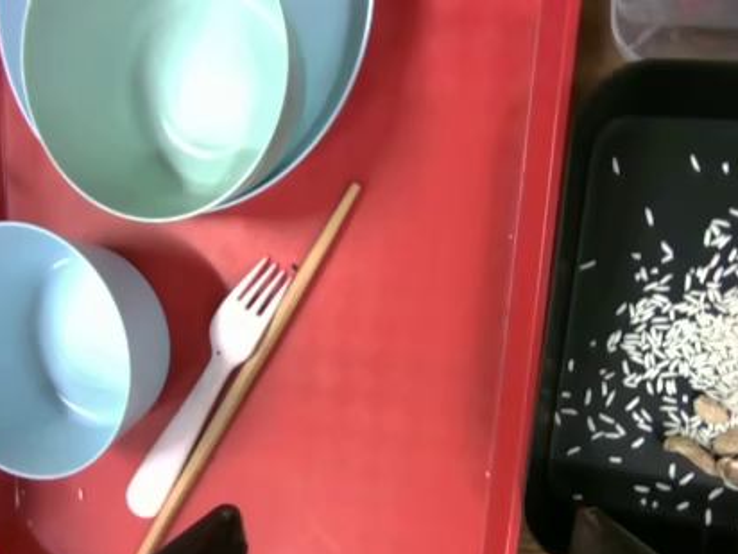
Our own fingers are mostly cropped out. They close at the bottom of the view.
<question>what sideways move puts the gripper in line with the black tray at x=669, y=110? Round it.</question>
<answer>right: 0.10m</answer>
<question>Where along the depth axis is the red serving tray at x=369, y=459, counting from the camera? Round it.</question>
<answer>around 0.28m</answer>
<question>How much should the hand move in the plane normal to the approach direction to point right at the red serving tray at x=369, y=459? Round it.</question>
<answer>left: 0.02m, then down: 0.10m</answer>
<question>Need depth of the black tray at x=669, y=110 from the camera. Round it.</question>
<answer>around 0.22m</answer>
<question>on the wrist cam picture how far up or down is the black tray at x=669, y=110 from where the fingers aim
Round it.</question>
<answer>up: 0.05m</answer>
